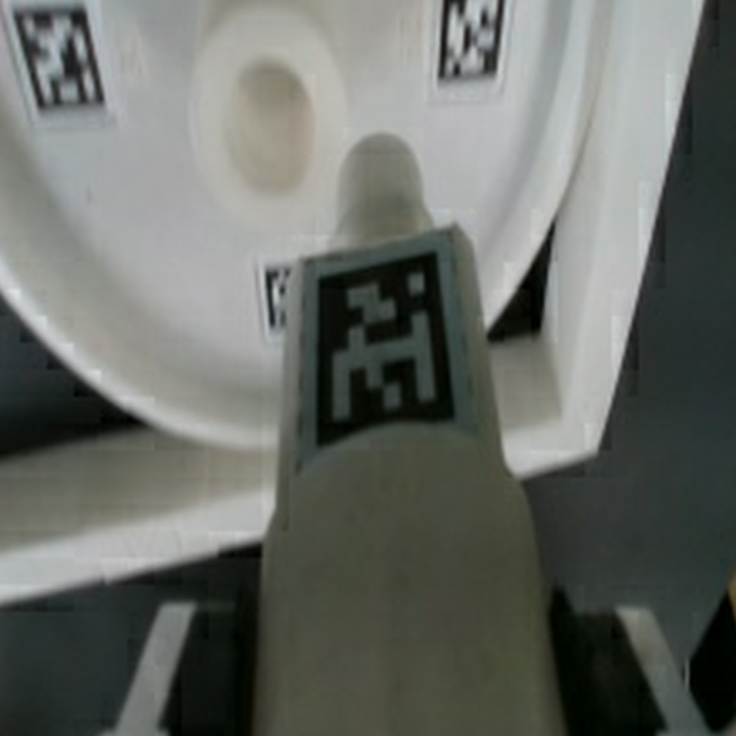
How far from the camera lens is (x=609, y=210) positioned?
0.590 feet

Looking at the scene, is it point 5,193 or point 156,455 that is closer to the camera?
point 5,193

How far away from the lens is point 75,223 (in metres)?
0.183

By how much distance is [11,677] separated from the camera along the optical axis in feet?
1.038

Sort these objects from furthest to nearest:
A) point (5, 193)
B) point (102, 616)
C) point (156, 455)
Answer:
point (102, 616)
point (156, 455)
point (5, 193)

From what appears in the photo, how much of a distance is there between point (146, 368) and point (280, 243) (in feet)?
0.197

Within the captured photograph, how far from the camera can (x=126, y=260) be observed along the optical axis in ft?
0.629

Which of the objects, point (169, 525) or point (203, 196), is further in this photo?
point (169, 525)

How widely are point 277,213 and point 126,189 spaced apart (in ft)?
0.186

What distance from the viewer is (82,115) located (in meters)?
0.166

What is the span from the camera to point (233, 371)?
221 millimetres

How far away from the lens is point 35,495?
0.739 feet

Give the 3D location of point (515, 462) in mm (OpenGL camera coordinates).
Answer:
(64, -23, -230)

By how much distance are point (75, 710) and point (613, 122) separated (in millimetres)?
357

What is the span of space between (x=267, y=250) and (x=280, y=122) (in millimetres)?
41

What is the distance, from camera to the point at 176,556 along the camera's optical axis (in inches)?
9.07

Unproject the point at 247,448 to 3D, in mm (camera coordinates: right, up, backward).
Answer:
(-52, -20, -231)

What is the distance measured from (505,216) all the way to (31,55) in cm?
15.8

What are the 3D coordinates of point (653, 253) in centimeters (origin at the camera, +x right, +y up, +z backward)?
(12.3, 2.8, -22.7)

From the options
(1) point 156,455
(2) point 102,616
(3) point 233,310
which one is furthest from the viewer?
(2) point 102,616

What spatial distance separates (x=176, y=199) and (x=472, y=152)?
104 mm

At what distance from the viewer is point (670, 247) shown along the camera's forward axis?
0.743 feet

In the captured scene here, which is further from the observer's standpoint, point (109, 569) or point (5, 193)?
point (109, 569)
